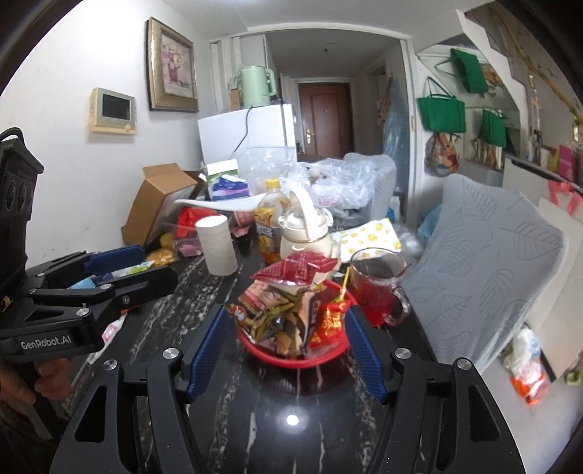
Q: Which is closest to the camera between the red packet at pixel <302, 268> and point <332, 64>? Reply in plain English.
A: Between the red packet at pixel <302, 268> and point <332, 64>, the lens is nearest to the red packet at pixel <302, 268>.
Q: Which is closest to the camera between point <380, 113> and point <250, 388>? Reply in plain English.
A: Between point <380, 113> and point <250, 388>, the lens is nearest to point <250, 388>.
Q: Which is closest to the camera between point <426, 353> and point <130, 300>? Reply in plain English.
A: Between point <426, 353> and point <130, 300>, the lens is nearest to point <130, 300>.
